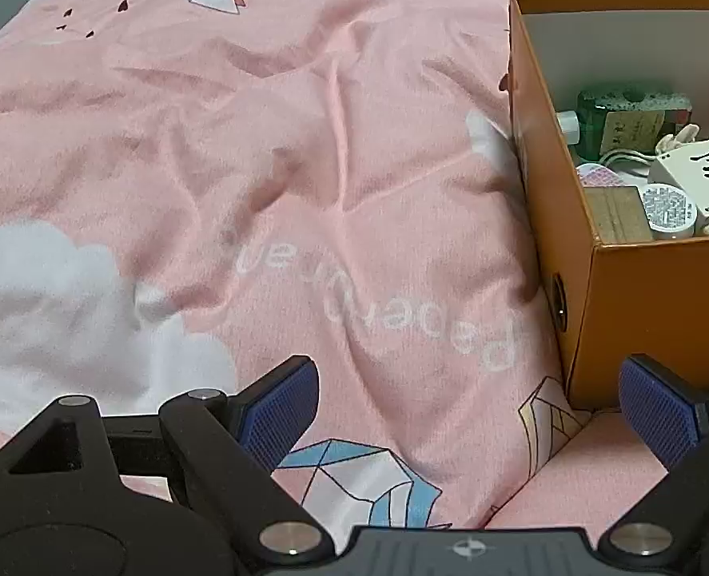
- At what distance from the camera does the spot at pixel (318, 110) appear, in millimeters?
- 368 millimeters
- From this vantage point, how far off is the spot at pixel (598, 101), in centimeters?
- 34.3 centimeters
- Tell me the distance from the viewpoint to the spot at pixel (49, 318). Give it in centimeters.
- 23.0 centimeters
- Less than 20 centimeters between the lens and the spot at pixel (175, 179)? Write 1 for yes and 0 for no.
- 0
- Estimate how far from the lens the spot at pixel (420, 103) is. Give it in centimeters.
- 36.7 centimeters
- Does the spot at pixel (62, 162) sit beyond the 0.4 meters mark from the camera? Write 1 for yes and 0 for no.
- 0
